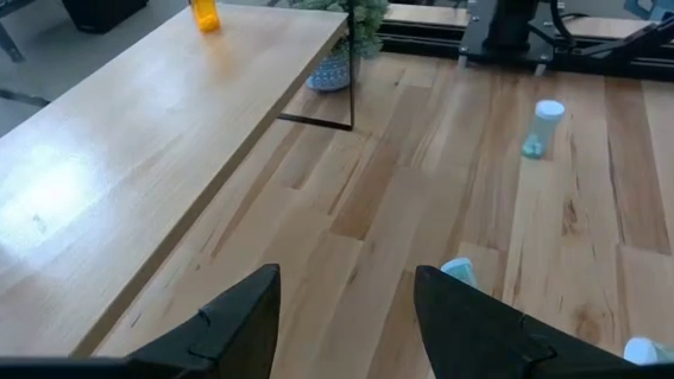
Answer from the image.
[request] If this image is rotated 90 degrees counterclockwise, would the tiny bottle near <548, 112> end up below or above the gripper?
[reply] Above
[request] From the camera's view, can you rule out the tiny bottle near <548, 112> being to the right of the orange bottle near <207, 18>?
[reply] No
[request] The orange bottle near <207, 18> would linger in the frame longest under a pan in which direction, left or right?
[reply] Left
